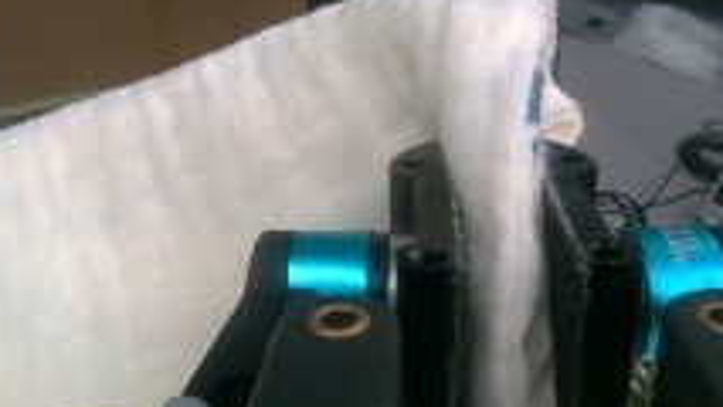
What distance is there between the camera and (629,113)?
77.02 inches

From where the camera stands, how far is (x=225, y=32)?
5.988 feet

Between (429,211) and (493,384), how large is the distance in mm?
22

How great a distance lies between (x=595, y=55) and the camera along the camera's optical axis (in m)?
2.203

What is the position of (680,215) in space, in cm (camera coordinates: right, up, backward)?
(70.6, -2.6, -158.7)

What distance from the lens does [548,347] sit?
8.9 cm

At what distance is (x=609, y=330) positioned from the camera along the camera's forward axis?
76 mm

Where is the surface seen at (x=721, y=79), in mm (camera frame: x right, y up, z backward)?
(1084, 373, -2137)

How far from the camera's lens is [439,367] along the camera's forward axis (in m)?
0.078

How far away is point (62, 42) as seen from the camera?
1646mm

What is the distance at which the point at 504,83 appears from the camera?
0.103 m

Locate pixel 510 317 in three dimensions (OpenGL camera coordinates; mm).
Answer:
(18, -14, -88)

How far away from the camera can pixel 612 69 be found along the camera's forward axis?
214.4 centimetres

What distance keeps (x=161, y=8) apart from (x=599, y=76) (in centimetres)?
122.0

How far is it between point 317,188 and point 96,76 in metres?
1.713
